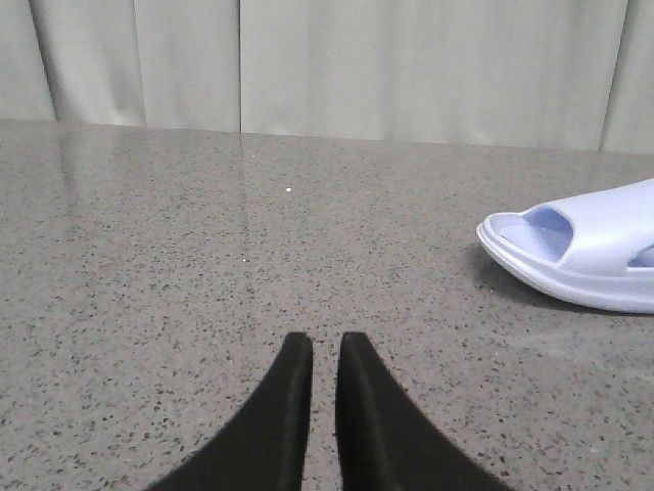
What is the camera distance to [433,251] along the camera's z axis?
1.166 feet

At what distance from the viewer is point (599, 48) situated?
22.22 inches

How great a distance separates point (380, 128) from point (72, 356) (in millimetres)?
464

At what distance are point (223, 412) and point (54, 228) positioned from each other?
9.05 inches

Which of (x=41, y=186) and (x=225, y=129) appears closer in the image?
(x=41, y=186)

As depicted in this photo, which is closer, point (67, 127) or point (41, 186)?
point (41, 186)

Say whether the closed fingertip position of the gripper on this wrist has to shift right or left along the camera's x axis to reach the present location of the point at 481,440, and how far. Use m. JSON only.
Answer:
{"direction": "right", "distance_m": 0.062}

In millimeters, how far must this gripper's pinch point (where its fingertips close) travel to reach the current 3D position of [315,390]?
117

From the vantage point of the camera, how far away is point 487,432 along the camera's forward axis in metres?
0.208

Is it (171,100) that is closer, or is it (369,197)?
(369,197)

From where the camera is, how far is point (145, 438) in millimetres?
198

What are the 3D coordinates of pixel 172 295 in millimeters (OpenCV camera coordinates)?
(-89, 40, 291)

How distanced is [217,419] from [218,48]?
0.487 metres

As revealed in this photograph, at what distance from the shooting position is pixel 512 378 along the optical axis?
238 millimetres

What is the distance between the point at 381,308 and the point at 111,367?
0.466 ft

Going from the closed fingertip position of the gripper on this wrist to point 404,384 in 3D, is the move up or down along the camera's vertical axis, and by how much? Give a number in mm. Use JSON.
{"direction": "down", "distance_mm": 40}

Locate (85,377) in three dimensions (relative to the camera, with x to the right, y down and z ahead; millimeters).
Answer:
(-108, 68, 228)

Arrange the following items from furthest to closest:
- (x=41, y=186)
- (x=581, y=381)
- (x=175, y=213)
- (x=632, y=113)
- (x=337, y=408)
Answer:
(x=632, y=113)
(x=41, y=186)
(x=175, y=213)
(x=581, y=381)
(x=337, y=408)

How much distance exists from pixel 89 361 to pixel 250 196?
0.730 feet

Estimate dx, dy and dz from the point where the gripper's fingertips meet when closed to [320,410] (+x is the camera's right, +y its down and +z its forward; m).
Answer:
(-0.003, 0.046, 0.099)

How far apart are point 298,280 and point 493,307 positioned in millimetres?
116

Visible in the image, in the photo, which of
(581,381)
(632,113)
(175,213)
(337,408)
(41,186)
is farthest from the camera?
(632,113)

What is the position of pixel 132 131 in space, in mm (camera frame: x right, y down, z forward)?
(-238, -114, 617)

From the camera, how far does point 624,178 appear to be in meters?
0.522

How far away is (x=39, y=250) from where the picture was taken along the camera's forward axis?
1.098 ft

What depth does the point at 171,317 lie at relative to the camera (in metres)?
0.271

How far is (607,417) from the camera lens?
0.218 meters
